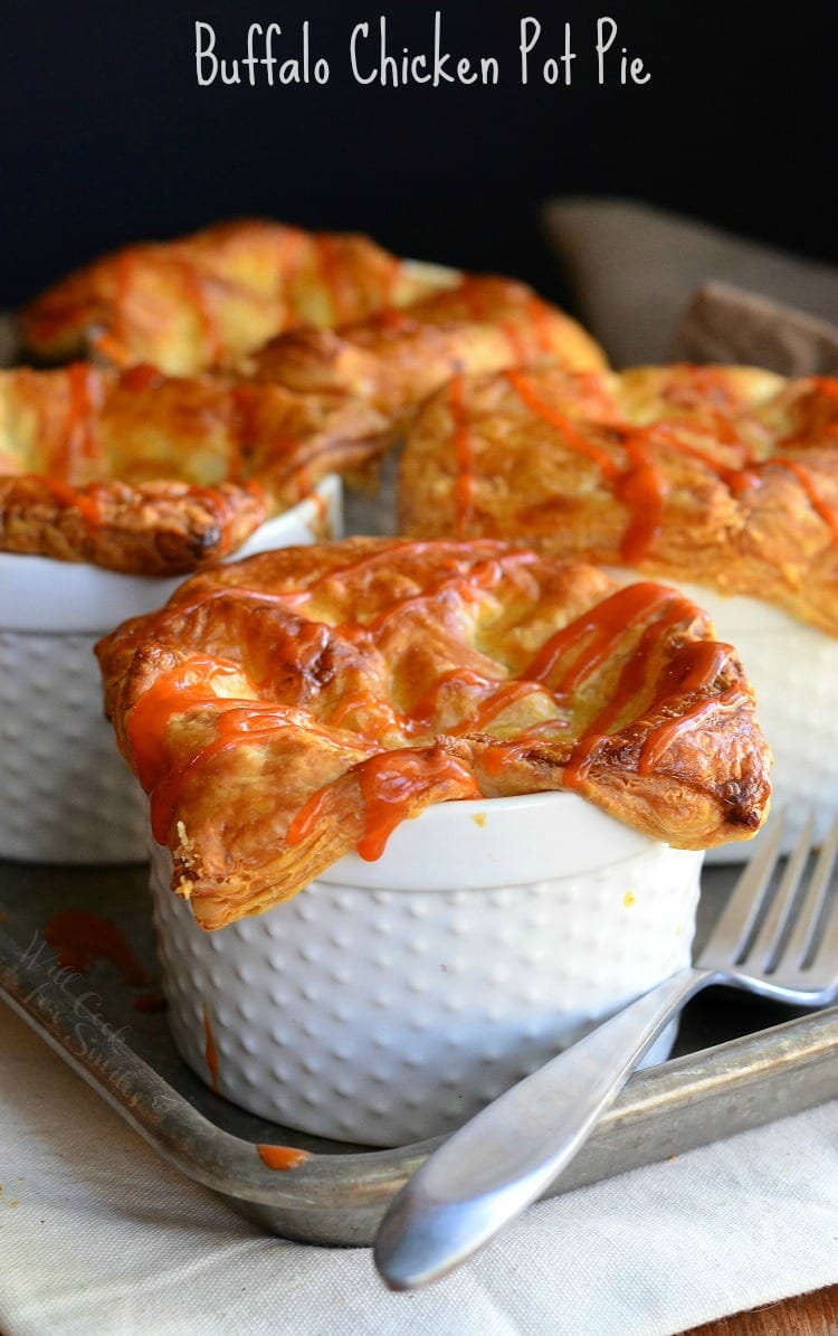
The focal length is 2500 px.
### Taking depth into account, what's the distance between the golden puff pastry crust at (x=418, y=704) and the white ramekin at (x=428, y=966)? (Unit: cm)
about 5.5 cm

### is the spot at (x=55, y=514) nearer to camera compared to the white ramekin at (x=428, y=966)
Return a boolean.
false

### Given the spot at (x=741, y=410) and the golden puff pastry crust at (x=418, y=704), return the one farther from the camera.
the spot at (x=741, y=410)

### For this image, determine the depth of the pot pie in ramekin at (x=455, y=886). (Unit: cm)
about 45.4 cm

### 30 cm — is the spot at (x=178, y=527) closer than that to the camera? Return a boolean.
false

